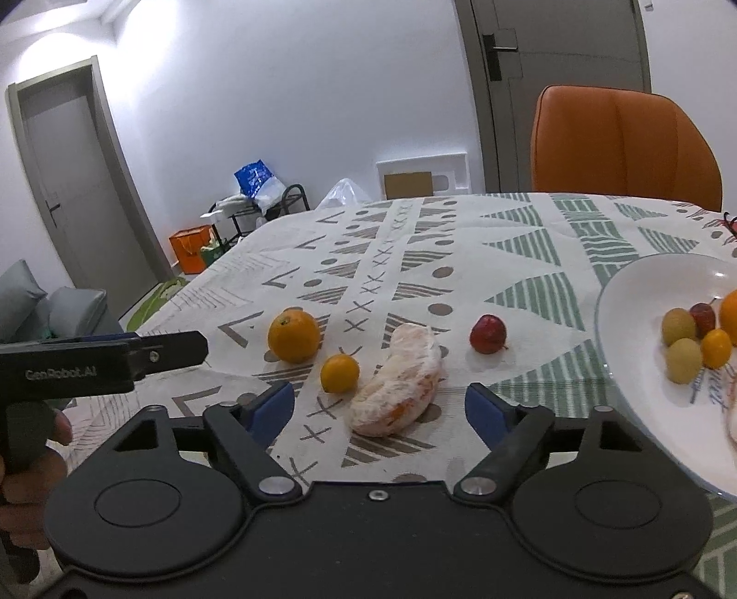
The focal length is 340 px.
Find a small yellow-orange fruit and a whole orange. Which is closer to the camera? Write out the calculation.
Small yellow-orange fruit: pixel (340, 373), depth ≈ 20.9 cm
Whole orange: pixel (294, 335), depth ≈ 23.5 cm
Comparison: 20.9 < 23.5
Closer to the camera: small yellow-orange fruit
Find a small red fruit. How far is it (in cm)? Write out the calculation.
Position in the image: (487, 334)
Endpoints: (484, 354), (493, 315)
Apparent size = √((493 - 484)² + (354 - 315)²) = 40 px
Physical size ≈ 2.5 cm
Depth = focal length · physical size / apparent size = 340 · 2.5 / 40 = 21.2 cm
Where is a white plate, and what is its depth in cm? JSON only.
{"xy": [645, 286], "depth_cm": 18.7}
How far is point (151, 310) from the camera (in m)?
2.041
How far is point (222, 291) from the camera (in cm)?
37.5
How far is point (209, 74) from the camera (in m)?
1.523
